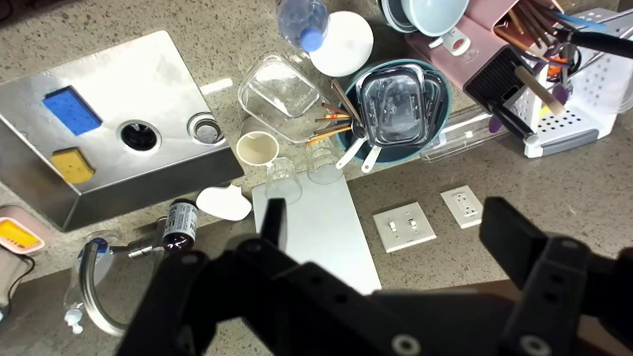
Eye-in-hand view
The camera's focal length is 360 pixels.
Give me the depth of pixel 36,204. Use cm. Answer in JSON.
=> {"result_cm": 91.3}
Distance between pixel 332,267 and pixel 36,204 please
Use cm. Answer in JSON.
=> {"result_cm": 76.3}
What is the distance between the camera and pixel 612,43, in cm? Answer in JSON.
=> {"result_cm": 54.8}
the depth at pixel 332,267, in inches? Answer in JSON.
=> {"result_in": 30.7}
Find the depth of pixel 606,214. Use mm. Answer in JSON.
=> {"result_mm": 747}
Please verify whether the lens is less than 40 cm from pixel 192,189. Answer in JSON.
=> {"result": false}
